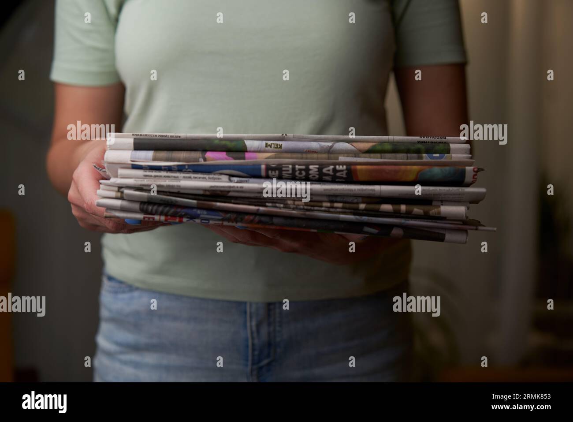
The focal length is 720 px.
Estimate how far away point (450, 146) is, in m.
0.683
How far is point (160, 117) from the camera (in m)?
0.840
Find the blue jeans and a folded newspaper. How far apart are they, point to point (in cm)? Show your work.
Blue jeans: pixel (248, 339), depth ≈ 84.7 cm
Folded newspaper: pixel (295, 181), depth ≈ 66.4 cm
Difference in the image plane ≈ 18.6 cm
Depth difference = 84.7 − 66.4 = 18.3 cm
Distance = √(difference in the image plane² + depth difference²) = √(18.6² + 18.3²) = 26.1 cm
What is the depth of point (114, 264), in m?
0.895
